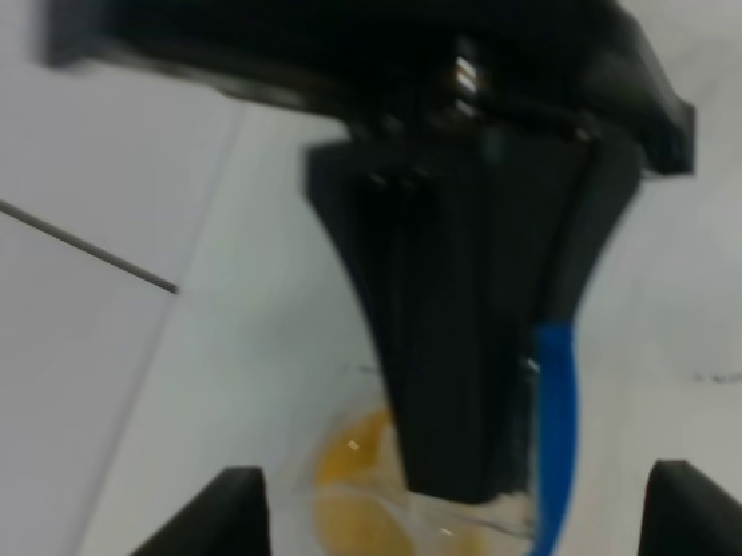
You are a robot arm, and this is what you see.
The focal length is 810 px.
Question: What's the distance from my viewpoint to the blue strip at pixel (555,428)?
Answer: 6.7 inches.

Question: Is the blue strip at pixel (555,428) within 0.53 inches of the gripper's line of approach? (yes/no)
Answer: No.

